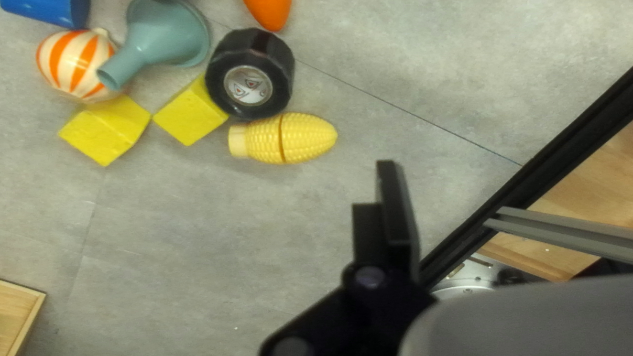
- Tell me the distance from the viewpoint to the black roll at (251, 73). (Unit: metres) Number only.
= 0.328
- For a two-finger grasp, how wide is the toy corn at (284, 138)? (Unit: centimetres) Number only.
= 3.6
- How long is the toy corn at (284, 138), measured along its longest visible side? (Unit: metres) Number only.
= 0.079
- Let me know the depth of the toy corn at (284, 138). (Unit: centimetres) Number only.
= 36.2
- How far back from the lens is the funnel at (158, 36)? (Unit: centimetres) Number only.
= 32.0
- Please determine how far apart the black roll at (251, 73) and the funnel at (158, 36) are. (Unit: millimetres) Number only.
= 60
